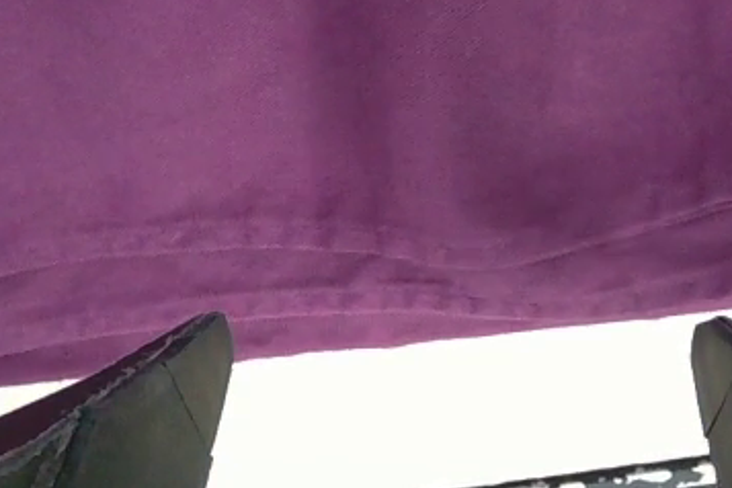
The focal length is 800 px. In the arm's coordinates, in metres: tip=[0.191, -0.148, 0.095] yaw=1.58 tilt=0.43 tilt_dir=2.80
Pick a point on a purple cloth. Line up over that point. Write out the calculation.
Purple cloth: pixel (331, 44)
Going straight down, the gripper lands at: (420, 169)
Offset right in the picture ~ -0.022 m
Offset up in the picture ~ 0.036 m
Picture right, in the arm's axes = (cos(yaw), sin(yaw)) = (cos(1.58), sin(1.58)) = (-0.009, 1.000)
Picture up, in the arm's axes = (-sin(yaw), cos(yaw)) = (-1.000, -0.009)
Move = offset right * picture right + offset up * picture up = -0.022 * (-0.009, 1.000) + 0.036 * (-1.000, -0.009) = (-0.036, -0.022) m
Goal = tip + move = (0.191, -0.148) + (-0.036, -0.022) = (0.155, -0.170) m
Distance to move = sqrt((-0.036)**2 + (-0.022)**2) = 0.042 m
Lined up before the move (within 0.02 m)? 0.042 >= 0.02, so no
